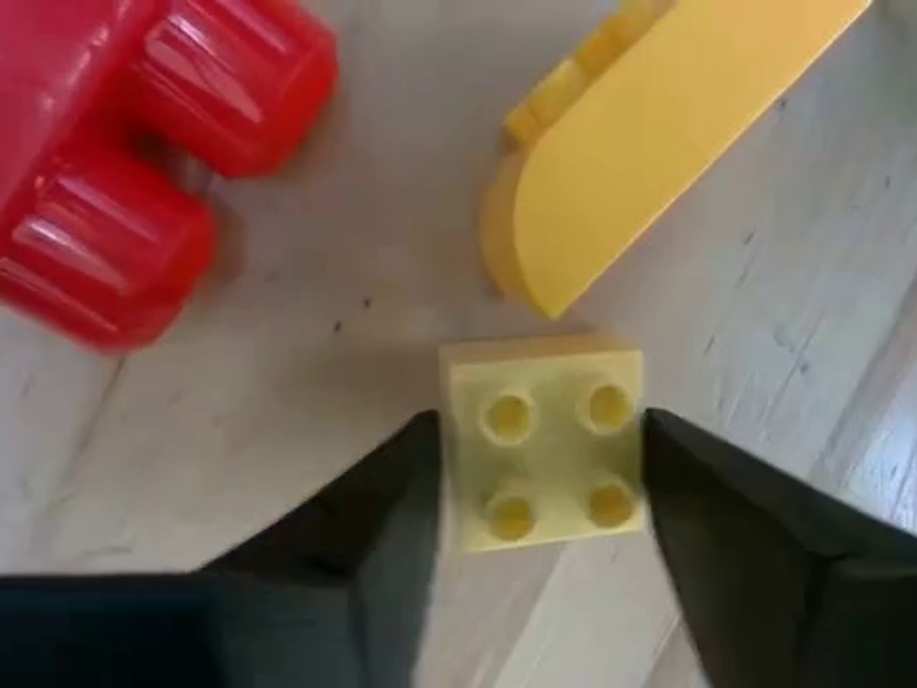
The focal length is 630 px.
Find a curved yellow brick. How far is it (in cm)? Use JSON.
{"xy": [652, 134], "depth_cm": 8.3}
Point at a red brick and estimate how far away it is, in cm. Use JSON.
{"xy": [79, 172], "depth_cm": 7.7}
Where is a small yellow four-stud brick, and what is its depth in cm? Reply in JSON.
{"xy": [537, 459], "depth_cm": 10.0}
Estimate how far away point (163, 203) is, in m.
0.08
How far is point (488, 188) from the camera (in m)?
0.11
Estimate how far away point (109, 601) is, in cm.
3.5
